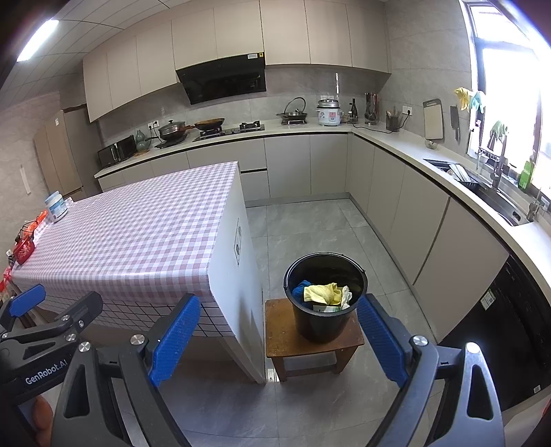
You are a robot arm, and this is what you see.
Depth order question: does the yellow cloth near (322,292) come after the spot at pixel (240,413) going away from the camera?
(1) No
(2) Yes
1
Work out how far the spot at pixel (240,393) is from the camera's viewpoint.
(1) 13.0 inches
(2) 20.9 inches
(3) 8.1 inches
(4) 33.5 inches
4
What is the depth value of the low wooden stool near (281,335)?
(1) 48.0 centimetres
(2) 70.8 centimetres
2
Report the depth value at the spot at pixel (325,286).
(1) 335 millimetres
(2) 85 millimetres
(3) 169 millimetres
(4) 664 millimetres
4
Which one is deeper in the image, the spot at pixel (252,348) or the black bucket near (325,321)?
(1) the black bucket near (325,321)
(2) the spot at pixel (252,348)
2
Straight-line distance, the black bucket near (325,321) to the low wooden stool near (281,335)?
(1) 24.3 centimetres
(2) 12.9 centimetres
1
